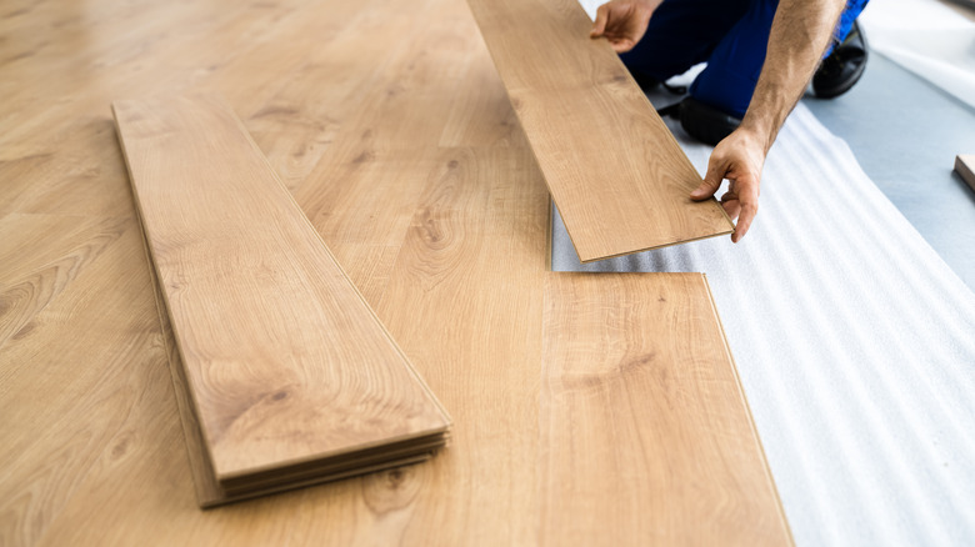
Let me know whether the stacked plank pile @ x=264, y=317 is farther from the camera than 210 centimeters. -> no
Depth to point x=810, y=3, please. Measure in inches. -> ~62.6 inches
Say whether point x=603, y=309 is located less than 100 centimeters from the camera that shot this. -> no
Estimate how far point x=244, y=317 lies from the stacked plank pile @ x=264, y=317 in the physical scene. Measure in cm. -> ~2.7 centimeters
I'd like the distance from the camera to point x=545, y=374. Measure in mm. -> ~1304 millimeters
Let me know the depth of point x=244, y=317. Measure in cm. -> ~129.5 centimeters
